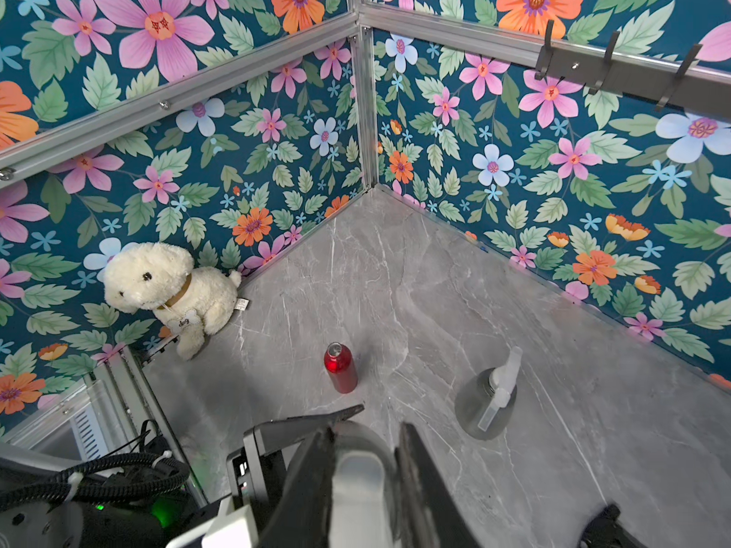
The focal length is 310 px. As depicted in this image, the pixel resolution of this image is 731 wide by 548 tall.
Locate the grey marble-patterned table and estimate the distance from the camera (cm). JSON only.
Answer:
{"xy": [425, 294], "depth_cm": 68.6}

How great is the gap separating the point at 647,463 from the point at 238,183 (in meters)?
0.85

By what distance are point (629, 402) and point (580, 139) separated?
0.42 m

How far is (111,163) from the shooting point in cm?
47.3

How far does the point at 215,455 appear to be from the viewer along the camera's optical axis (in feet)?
1.72

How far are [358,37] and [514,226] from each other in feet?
1.66

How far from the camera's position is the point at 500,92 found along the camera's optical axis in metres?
0.54

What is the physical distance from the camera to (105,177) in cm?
47.6

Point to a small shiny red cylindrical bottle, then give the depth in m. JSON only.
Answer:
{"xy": [340, 370], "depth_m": 0.505}

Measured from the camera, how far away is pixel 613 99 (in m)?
0.45

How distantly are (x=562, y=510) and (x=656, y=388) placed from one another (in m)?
0.27

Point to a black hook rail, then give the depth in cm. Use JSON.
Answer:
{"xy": [643, 71], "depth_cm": 38.3}

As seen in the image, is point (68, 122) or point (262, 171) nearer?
point (68, 122)

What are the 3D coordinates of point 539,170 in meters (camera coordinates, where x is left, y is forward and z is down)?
(-0.319, 0.574, -0.178)

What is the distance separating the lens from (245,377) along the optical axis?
0.60m

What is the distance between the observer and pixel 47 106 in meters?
0.39

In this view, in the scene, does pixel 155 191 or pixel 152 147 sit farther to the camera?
pixel 155 191

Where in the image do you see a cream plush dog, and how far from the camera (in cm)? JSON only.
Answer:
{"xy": [170, 288], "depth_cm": 55.5}

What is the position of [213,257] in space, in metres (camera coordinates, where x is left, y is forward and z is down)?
(0.349, 0.693, -0.037)

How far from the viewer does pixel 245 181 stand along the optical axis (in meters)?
0.66

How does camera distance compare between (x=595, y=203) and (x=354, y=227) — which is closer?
(x=595, y=203)
